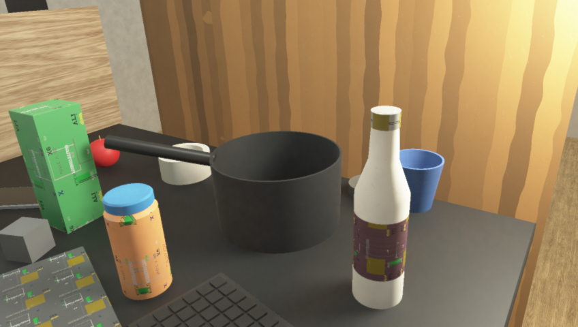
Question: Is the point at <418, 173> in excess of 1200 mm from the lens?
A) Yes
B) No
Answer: B

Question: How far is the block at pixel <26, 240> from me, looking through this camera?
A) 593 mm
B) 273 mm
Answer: A

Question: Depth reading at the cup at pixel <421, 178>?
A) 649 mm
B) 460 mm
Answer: A

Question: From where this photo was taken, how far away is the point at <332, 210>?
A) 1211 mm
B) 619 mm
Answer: B

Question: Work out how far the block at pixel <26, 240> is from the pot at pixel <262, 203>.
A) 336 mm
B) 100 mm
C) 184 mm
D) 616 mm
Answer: A

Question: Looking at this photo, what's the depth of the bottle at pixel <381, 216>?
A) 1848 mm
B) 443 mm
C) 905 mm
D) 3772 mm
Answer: B

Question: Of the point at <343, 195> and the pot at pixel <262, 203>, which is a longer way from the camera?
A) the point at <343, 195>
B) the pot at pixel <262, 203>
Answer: A

